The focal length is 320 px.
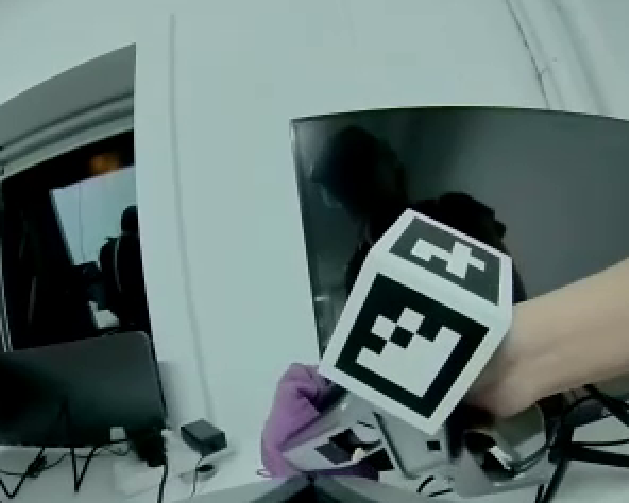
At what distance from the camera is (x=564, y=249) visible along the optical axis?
0.301 meters

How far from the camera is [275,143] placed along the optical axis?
0.760 metres

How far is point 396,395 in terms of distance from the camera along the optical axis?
5.11 inches

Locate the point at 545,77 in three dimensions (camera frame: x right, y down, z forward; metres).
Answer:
(0.628, -0.514, 0.756)

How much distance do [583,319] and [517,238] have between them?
0.645 ft

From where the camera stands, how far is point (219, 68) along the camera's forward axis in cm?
79.5

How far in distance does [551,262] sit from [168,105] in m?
0.859

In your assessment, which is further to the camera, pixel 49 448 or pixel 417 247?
pixel 49 448

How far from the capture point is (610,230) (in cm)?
30.5

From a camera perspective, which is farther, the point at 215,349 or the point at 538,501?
the point at 215,349

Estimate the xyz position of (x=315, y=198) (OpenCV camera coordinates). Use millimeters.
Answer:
(1, -54, 328)

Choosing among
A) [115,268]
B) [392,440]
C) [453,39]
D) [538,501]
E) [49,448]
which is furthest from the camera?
[115,268]

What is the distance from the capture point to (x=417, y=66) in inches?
31.24

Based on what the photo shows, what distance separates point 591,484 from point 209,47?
1181mm

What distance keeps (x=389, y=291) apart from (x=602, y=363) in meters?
0.124

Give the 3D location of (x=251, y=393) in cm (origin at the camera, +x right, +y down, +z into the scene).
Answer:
(-14.5, 32.0, 67.0)

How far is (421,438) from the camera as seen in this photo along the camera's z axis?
5.17 inches

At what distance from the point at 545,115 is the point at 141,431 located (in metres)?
0.874

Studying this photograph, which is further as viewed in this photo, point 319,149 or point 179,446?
point 179,446

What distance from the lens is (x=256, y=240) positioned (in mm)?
724

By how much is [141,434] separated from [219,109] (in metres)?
0.764

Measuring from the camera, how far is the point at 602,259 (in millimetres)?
296

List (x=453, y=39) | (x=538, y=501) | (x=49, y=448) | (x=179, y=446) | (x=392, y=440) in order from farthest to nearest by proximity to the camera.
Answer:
(x=453, y=39)
(x=49, y=448)
(x=179, y=446)
(x=538, y=501)
(x=392, y=440)
